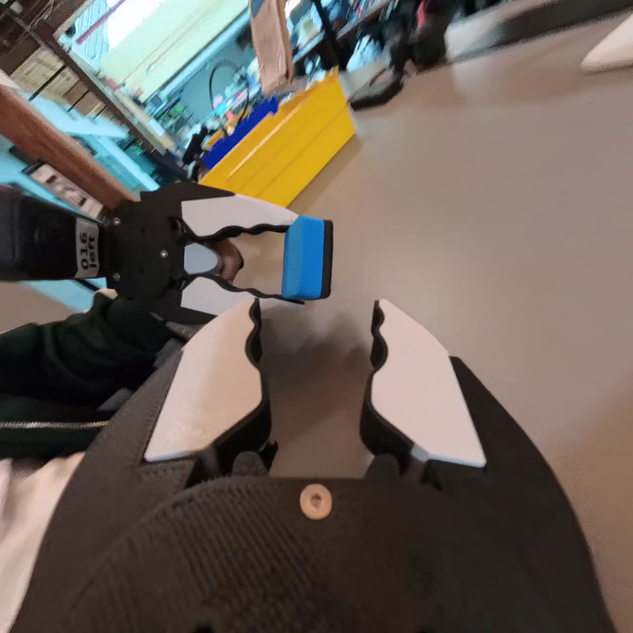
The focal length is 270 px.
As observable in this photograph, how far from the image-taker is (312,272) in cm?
16.4

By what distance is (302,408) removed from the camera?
209 millimetres

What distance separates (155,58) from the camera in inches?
190.69

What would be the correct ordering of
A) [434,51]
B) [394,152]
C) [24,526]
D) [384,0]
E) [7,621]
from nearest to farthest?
[7,621], [24,526], [394,152], [434,51], [384,0]

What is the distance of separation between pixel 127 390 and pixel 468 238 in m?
0.515

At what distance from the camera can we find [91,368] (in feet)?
1.275

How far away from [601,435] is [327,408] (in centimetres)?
14.1

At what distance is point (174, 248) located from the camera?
202mm

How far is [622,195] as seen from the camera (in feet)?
0.558

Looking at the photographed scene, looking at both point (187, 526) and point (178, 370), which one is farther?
point (178, 370)

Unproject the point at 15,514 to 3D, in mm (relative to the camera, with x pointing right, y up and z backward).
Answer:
(-223, -147, -200)

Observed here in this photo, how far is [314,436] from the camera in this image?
0.189 meters

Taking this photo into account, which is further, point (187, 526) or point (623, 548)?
point (623, 548)

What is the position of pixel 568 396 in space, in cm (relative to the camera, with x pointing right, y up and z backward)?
(12.0, -3.8, -12.8)

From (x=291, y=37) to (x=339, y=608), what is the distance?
5627 millimetres

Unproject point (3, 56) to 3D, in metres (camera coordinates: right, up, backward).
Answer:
(-4.356, 3.606, -3.737)

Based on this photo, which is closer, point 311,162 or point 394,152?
point 394,152

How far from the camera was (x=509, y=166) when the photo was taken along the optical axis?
0.241m

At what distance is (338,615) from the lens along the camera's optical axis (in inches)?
1.52

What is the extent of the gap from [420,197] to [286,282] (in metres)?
0.195

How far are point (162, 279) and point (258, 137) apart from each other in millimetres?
552

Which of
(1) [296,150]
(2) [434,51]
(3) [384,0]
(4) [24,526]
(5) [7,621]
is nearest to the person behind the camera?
(5) [7,621]

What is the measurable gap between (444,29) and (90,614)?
0.774m
